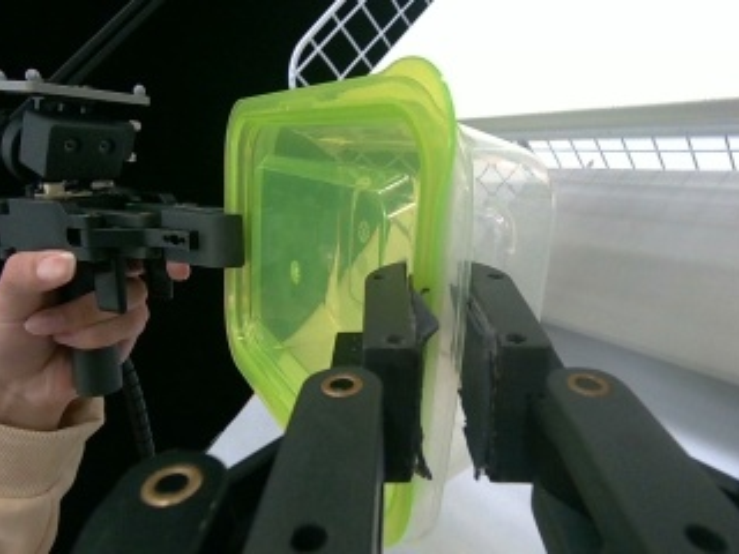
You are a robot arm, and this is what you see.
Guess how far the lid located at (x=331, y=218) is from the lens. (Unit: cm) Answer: 19.1
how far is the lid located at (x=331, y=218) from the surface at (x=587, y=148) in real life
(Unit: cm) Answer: 35.0
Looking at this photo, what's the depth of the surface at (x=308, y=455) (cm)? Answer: 5.6
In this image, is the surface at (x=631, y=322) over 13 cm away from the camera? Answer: yes
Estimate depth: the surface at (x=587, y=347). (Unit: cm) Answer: 35.0
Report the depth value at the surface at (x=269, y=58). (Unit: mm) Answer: 1113
